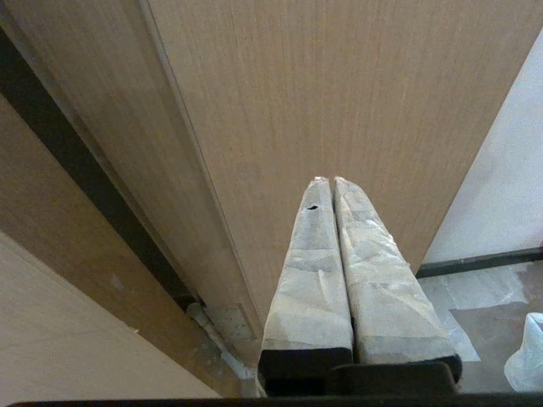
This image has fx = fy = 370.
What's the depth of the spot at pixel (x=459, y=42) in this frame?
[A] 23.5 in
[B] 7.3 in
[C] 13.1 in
B
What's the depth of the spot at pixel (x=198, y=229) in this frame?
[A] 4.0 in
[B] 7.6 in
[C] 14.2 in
C
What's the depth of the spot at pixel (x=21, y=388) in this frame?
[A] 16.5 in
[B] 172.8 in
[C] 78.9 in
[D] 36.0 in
A
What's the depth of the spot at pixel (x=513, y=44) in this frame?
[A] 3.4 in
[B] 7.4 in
B
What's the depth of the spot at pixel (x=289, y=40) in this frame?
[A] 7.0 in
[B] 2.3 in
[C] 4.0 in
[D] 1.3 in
A
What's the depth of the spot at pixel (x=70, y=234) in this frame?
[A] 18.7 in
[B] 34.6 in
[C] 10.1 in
C
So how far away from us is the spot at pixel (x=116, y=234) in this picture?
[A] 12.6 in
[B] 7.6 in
A
